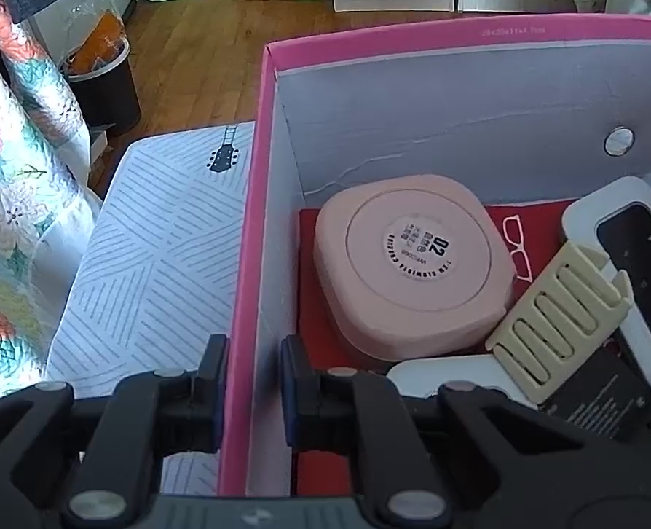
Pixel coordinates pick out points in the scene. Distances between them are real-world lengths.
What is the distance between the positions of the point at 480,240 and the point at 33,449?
17.1cm

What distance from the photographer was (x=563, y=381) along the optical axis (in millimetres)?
178

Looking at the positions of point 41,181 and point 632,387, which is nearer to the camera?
point 632,387

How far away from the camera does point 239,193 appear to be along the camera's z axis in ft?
1.01

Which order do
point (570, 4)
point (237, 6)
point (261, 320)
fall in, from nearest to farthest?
point (261, 320)
point (570, 4)
point (237, 6)

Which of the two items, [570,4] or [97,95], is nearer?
[97,95]

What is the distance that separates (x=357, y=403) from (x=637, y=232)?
19.1 centimetres

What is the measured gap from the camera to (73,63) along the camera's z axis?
1.24 meters

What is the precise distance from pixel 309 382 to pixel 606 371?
0.15m

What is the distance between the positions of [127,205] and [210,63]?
152.2 cm

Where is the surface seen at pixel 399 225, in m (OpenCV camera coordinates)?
(0.028, -0.014, 0.201)

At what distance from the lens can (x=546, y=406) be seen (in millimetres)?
190

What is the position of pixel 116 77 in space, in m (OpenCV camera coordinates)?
(-0.559, -0.506, 1.331)

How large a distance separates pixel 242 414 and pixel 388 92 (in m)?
0.15

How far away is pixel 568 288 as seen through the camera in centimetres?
17.4

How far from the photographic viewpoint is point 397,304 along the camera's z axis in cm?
18.5

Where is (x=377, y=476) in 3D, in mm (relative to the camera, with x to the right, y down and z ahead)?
(8, 28, 69)

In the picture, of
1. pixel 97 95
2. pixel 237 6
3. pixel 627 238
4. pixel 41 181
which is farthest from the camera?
pixel 237 6

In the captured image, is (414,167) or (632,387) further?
(414,167)

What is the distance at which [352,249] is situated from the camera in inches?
7.66

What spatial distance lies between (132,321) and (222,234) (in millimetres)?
68

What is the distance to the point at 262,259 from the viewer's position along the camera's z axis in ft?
0.47

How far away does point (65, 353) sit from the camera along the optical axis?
24.7 cm
